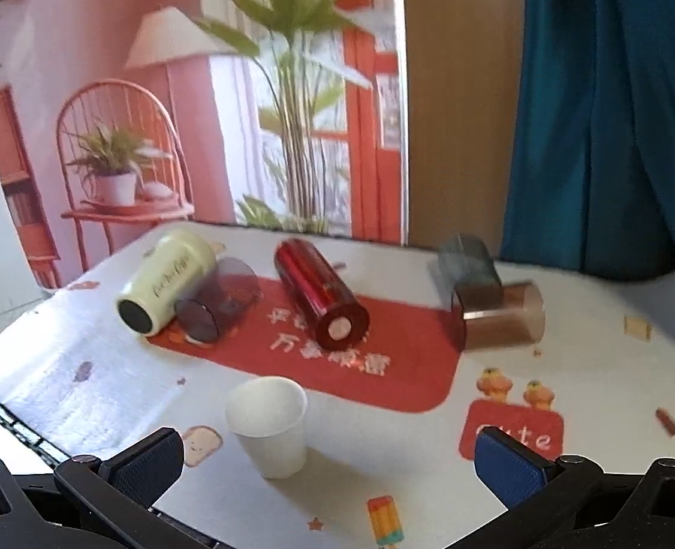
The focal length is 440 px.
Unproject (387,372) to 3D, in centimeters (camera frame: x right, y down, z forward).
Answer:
(4.9, 9.6, 43.2)

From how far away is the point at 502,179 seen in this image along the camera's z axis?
619 millimetres

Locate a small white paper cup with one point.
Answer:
(270,425)

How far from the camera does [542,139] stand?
497mm

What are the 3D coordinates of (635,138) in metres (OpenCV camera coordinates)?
(0.327, -0.160, 0.399)

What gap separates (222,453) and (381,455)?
0.135 m

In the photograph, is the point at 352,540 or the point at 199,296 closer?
the point at 352,540

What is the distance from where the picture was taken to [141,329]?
1.631ft

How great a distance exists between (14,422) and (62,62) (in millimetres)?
890

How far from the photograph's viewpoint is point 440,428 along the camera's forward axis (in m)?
0.364

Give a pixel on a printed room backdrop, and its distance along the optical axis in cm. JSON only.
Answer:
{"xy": [170, 86], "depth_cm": 85.1}

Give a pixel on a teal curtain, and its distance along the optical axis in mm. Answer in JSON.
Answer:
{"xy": [650, 86], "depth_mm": 344}

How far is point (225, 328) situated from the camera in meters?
0.486

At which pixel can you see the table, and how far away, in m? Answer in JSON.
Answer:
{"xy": [620, 385], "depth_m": 0.379}

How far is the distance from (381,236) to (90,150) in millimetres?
748

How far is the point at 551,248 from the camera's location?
584mm

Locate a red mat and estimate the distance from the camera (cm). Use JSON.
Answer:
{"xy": [398, 361], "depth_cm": 44.6}

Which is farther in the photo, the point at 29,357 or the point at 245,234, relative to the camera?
the point at 245,234

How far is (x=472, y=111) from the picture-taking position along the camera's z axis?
63.2cm

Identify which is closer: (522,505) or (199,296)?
(522,505)

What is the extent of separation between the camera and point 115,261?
704 mm

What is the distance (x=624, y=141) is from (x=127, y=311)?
60.5 cm
